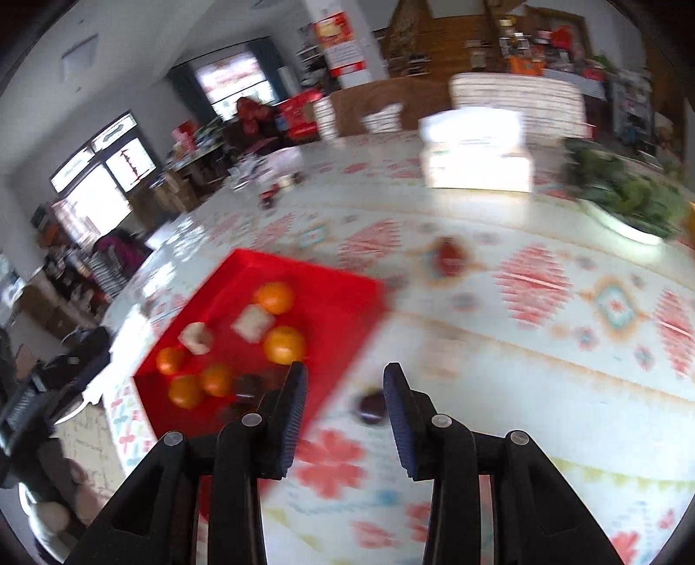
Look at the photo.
point <445, 160>–the dark date located at <372, 406> distance:
30.1 cm
depth order point <333, 380> vs the dark date located at <372, 406> - farther:
Point <333, 380>
less depth (point <276, 269> vs point <257, 237>):
Point <276, 269>
dist point <276, 269> to point <257, 237>:
13.5 cm
